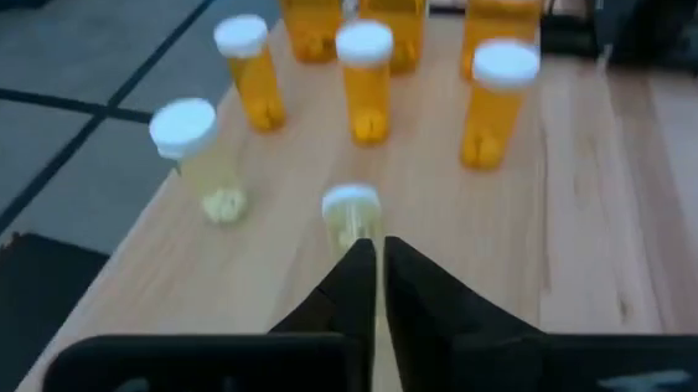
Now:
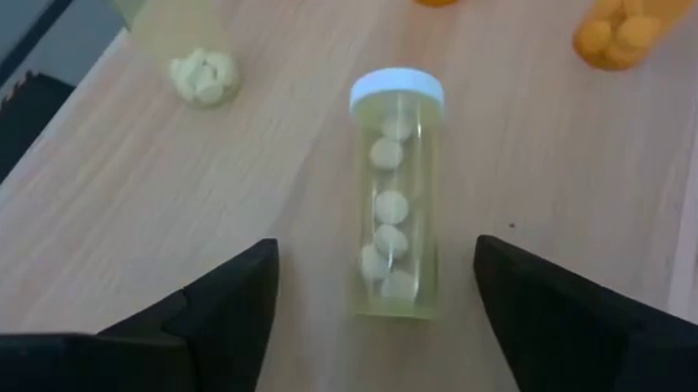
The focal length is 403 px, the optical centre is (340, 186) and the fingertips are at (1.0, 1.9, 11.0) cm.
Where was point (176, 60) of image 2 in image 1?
[206, 197]
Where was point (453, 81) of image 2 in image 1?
[387, 189]
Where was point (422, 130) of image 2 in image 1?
[368, 222]
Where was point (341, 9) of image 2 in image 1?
[310, 154]
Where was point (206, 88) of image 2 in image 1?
[227, 212]
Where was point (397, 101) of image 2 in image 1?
[351, 207]
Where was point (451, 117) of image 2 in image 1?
[387, 212]
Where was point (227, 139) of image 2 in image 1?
[243, 243]
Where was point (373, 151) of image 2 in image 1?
[341, 239]
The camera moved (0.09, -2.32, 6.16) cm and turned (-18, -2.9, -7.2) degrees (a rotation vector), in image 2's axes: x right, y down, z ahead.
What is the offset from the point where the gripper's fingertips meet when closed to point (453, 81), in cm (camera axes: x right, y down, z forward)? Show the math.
Same point in image 1: (387, 189)
Lens distortion: small
Without the rotation = (387, 189) rotated by (18, 2.9, 7.2) degrees = (418, 66)
Parallax in x = 418 - 453 = -35 px
Pixels from centre = 418 - 340 = 78 px
Depth = (focal length * move right - pixels from centre * move ahead) / parallax = (403 * 0.09 - 78 * 6.16) / (-35) = (36.27 - 480.48) / (-35) = -444.21 / (-35) = 12.7 cm
Right of the camera = (x - centre x) * depth / focal length = (453 - 340) * 12.7 / 403 = 3.6 cm
Down from the camera = (y - centre y) * depth / focal length = (81 - 186) * 12.7 / 403 = -3.3 cm
From the fingertips = (right, down, depth) - fingertips = (3.6, -3.3, 12.7) - (1.0, 1.9, 11.0) = (2.6, -5.2, 1.7) cm
Between the fingers? no
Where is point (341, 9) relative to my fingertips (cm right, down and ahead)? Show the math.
Same point in image 1: (310, 154)
Lens distortion: small
Without the rotation = (310, 154) rotated by (18, 2.9, 7.2) degrees = (342, 17)
Parallax in y = 17 - 9 = 8 px, too small to triangulate
Depth by eye: about 14.5 cm
Right of the camera = (x - centre x) * depth / focal length = (341 - 340) * 14.5 / 403 = 0.0 cm
Down from the camera = (y - centre y) * depth / focal length = (9 - 186) * 14.5 / 403 = -6.4 cm
From the fingertips = (right, down, depth) - fingertips = (0.0, -6.4, 14.5) - (1.0, 1.9, 11.0) = (-1.0, -8.3, 3.5) cm
Between the fingers? no
